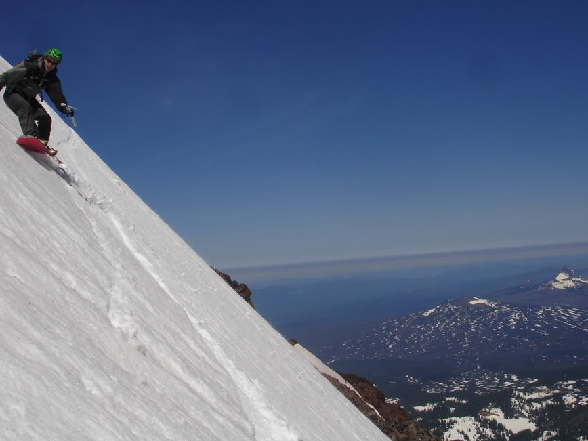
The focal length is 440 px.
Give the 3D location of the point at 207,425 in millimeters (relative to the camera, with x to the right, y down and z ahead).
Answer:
(-949, 2249, 4893)

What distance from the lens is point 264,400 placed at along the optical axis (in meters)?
7.21

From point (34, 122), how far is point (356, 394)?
70.1 feet

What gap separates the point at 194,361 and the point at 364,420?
1168cm

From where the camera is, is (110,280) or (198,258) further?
(198,258)

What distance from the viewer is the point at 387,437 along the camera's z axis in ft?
54.2

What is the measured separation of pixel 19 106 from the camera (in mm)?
9169

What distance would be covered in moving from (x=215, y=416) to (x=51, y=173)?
632 cm

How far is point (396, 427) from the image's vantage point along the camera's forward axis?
76.1ft

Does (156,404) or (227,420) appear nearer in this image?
(156,404)

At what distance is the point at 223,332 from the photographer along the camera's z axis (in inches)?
372

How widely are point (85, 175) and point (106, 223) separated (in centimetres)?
313

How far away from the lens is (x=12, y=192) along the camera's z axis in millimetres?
5868

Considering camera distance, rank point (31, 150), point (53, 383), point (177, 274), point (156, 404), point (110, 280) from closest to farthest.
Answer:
point (53, 383) → point (156, 404) → point (110, 280) → point (31, 150) → point (177, 274)

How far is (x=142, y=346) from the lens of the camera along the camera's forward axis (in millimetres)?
5185

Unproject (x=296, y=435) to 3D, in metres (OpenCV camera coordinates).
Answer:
(0.04, 3.35, 6.91)

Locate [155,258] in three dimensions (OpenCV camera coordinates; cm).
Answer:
(-328, 90, 1047)

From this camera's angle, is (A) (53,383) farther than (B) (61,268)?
No

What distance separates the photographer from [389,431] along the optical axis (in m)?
20.7

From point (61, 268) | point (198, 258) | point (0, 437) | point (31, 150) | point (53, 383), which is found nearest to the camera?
point (0, 437)

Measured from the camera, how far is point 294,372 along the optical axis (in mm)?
12399

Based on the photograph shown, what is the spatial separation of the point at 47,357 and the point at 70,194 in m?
6.24

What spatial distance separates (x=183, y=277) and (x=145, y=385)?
6.87m
